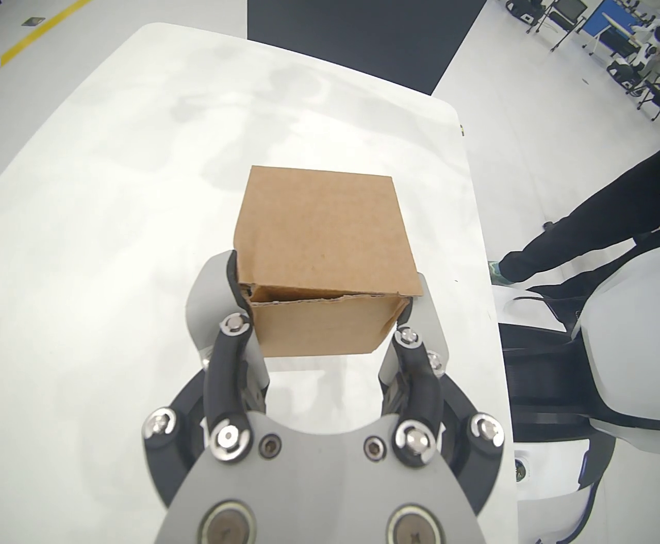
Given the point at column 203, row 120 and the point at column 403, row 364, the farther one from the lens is the point at column 203, row 120.
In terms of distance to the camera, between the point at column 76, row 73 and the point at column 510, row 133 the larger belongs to the point at column 510, row 133.
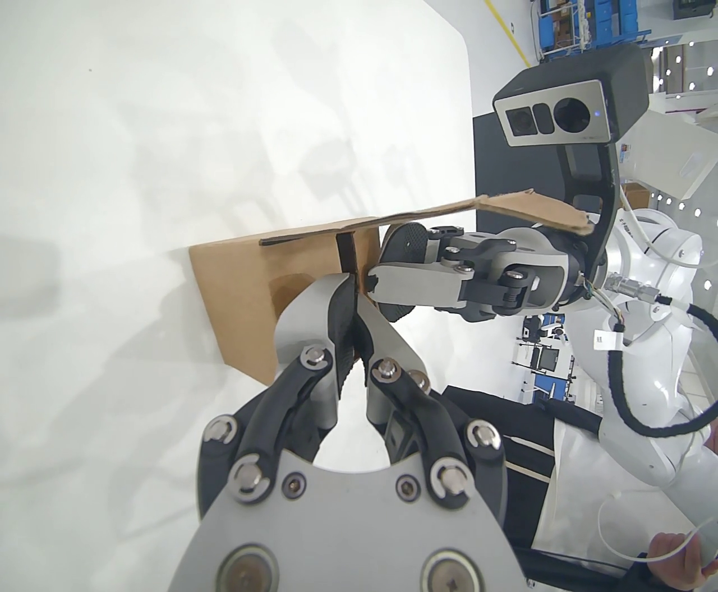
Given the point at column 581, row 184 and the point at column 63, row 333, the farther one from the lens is the point at column 581, row 184.
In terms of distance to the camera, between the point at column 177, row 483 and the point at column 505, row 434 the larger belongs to the point at column 505, row 434.
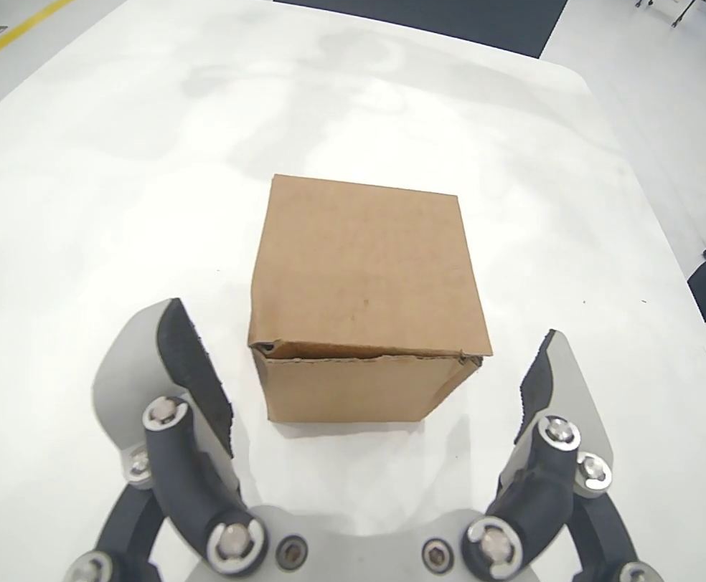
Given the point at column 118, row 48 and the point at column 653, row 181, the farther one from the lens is the point at column 653, row 181.
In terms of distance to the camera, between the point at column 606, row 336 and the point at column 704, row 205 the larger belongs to the point at column 704, row 205.
